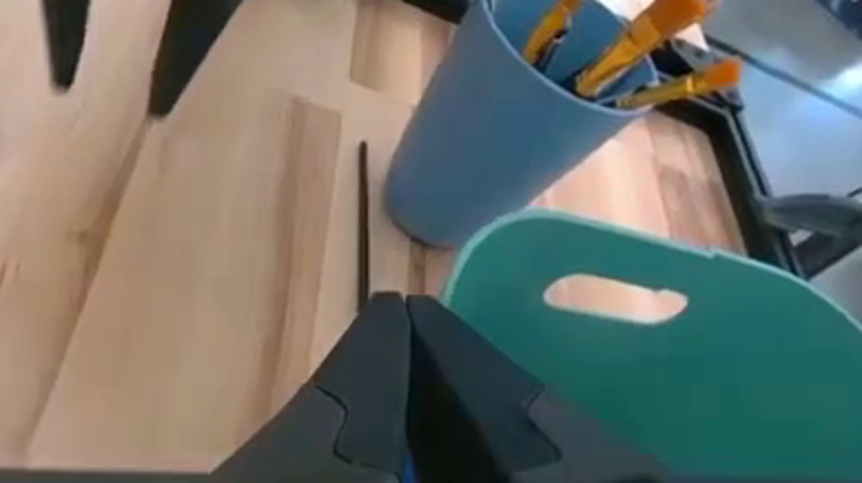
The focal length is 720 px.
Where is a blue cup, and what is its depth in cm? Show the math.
Location: (506, 129)
Opposite edges: (433, 80), (582, 158)
Apparent span = √((582 − 433)² + (158 − 80)²) = 168 px
Physical span ≈ 7.2 cm
Depth = focal length × physical span / apparent span = 720 × 7.2 / 168 = 30.9 cm
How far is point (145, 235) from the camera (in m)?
0.302
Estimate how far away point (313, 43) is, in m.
0.423
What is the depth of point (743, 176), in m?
0.508
